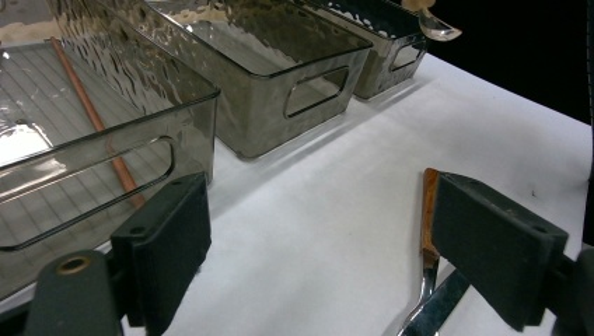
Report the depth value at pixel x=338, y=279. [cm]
Approx. 18.8 centimeters
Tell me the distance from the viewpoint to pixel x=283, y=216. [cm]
Approx. 21.5 centimeters
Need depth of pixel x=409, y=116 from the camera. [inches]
Approx. 14.2 inches
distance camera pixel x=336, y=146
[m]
Approx. 0.288 meters
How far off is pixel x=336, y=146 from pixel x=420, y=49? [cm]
Approx. 21.4 centimeters
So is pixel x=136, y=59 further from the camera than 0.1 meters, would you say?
Yes
